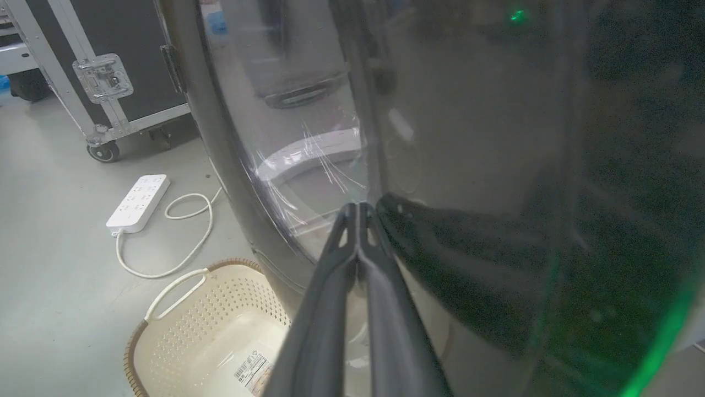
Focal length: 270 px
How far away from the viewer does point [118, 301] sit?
It's roughly 59.7 cm from the lens.

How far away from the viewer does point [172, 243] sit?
It's roughly 72.3 cm from the lens.

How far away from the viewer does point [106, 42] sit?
It's roughly 73.7 cm from the lens.

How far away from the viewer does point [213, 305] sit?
It's roughly 52.1 cm from the lens.

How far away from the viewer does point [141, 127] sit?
It's roughly 91.3 cm from the lens.

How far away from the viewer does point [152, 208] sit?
It's roughly 81.3 cm from the lens.

